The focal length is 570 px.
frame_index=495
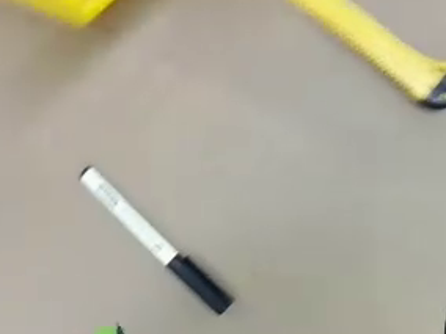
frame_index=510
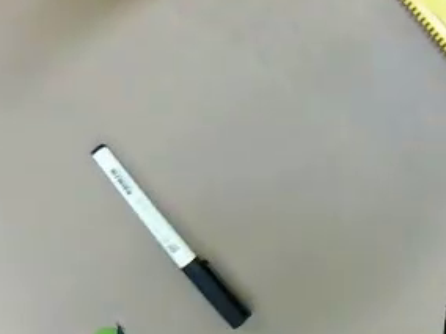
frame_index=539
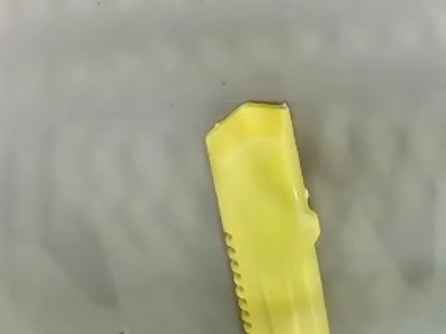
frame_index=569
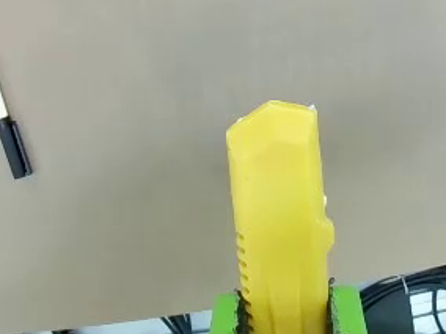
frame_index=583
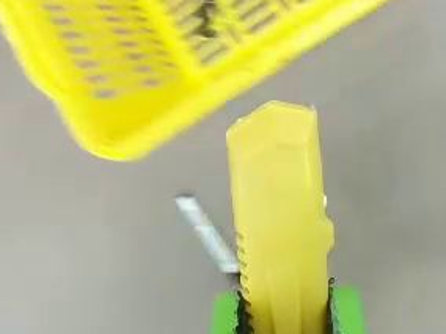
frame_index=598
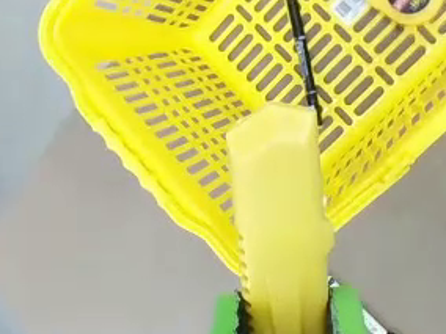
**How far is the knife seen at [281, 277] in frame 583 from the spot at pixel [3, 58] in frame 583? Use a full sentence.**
As the crow flies, the knife seen at [281, 277] in frame 583 to the spot at pixel [3, 58] in frame 583 is 51.9 centimeters.

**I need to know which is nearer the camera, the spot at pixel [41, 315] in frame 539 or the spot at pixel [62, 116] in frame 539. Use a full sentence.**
Looking at the spot at pixel [41, 315] in frame 539 and the spot at pixel [62, 116] in frame 539, the camera sits closer to the spot at pixel [62, 116] in frame 539.

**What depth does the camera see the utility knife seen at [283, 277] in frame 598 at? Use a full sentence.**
The scene depth at the utility knife seen at [283, 277] in frame 598 is 14.2 centimeters.

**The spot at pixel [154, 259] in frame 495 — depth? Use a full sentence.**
The spot at pixel [154, 259] in frame 495 has a depth from the camera of 39.2 centimeters.

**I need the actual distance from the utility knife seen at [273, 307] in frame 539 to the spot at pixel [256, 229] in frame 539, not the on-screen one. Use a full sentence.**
The direct distance between the utility knife seen at [273, 307] in frame 539 and the spot at pixel [256, 229] in frame 539 works out to 2.4 centimeters.

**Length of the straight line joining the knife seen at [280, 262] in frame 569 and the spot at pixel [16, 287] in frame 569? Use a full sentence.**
The straight-line distance between the knife seen at [280, 262] in frame 569 and the spot at pixel [16, 287] in frame 569 is 39.7 centimeters.

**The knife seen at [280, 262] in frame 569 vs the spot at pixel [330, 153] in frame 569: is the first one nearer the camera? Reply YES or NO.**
YES.

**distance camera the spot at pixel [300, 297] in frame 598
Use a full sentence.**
From where the picture was taken, the spot at pixel [300, 297] in frame 598 is about 14.3 centimeters away.

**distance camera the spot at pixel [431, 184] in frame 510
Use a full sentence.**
The estimated depth of the spot at pixel [431, 184] in frame 510 from the camera is 32.8 centimeters.

